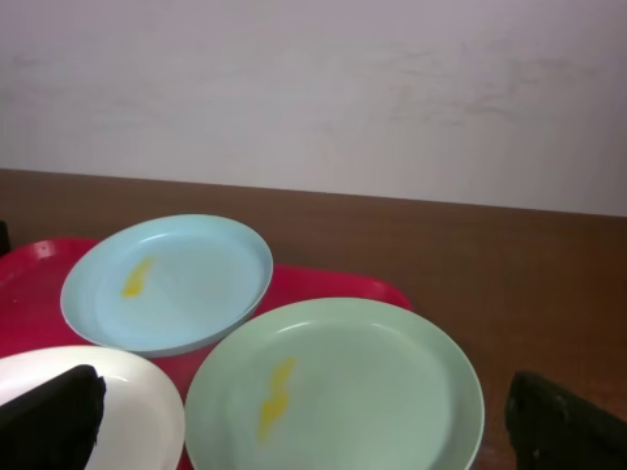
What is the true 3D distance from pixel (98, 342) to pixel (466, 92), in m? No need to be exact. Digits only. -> 0.51
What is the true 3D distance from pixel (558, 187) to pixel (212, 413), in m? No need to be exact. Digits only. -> 0.54
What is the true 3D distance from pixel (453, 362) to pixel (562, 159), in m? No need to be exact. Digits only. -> 0.41
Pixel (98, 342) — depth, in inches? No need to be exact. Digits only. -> 13
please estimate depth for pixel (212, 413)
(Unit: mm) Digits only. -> 275
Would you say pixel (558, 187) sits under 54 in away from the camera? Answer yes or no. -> Yes
